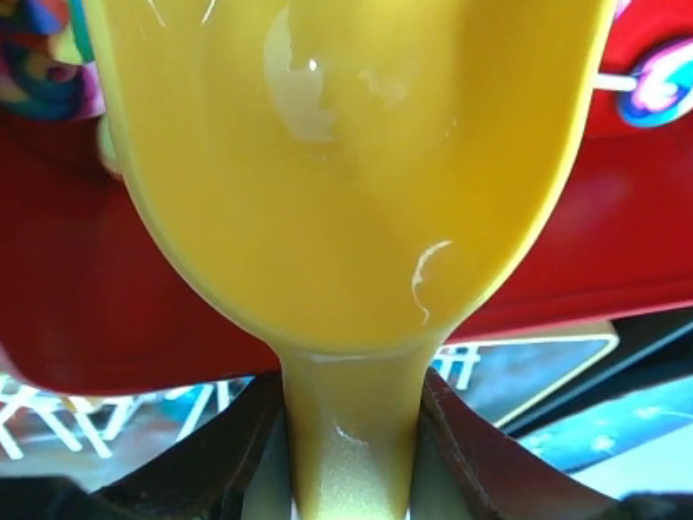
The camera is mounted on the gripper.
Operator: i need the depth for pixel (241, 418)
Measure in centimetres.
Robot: Around 10.1 centimetres.
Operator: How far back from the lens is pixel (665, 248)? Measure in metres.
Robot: The depth is 0.166 metres.
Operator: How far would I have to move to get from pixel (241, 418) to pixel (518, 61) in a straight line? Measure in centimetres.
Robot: Looks like 6.6 centimetres.
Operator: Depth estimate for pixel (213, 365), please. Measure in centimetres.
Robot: It's 14.2 centimetres away.
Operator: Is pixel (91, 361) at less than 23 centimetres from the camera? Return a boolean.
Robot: true
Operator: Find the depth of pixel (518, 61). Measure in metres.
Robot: Around 0.092 metres.
